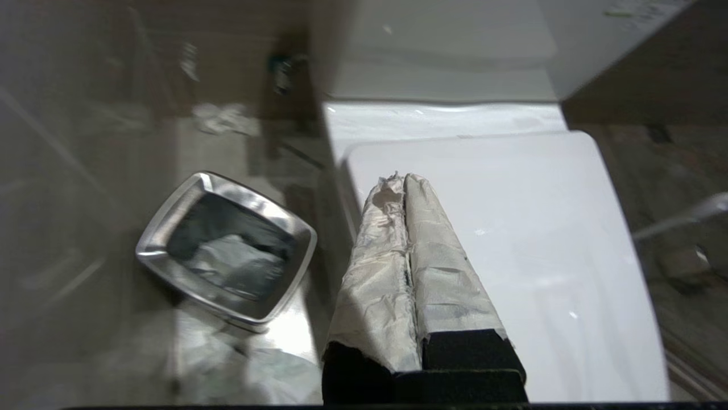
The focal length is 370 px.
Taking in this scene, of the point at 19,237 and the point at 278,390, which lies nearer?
the point at 19,237

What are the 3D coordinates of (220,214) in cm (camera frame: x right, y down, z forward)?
(-26.4, 1.6, 65.3)

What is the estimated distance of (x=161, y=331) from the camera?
0.68 m

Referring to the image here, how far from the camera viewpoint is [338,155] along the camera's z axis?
18.77 inches

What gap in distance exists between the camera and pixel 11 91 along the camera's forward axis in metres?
0.36

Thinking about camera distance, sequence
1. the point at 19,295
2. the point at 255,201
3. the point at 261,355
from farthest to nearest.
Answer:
the point at 261,355 > the point at 255,201 > the point at 19,295

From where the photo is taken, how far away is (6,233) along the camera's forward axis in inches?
13.34

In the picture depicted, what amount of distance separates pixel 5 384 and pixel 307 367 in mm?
537

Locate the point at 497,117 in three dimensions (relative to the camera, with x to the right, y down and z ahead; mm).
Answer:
(188, -130, 556)

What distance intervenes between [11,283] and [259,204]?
1.040 ft

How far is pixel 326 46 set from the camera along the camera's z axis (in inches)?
16.94

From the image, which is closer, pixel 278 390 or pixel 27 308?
pixel 27 308

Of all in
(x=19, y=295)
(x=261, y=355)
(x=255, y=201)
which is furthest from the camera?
(x=261, y=355)

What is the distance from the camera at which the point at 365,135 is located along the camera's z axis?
489 mm

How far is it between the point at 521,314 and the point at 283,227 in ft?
1.21

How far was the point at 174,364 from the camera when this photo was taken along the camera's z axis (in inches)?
28.80

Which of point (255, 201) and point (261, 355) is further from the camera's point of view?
point (261, 355)

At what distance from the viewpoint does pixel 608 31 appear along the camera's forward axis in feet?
1.47

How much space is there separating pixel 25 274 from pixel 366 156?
378 millimetres

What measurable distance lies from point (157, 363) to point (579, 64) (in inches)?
32.34

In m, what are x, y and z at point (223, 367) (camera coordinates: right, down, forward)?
(-0.303, 0.332, 0.757)

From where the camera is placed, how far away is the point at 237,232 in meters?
0.67

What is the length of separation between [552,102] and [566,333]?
1.084 ft
